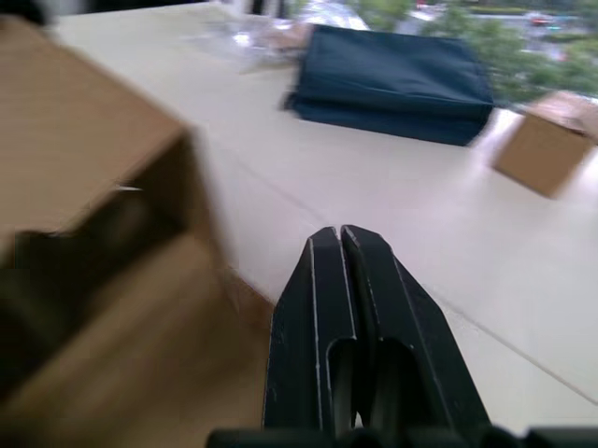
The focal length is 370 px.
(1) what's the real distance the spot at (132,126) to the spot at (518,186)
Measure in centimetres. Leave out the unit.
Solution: 38.7
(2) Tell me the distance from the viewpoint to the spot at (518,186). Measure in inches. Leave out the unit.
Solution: 15.1
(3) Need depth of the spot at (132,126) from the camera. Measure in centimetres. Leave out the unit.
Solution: 12.1
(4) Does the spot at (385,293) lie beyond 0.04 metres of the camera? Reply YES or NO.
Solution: YES
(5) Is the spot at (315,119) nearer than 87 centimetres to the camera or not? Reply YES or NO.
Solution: YES
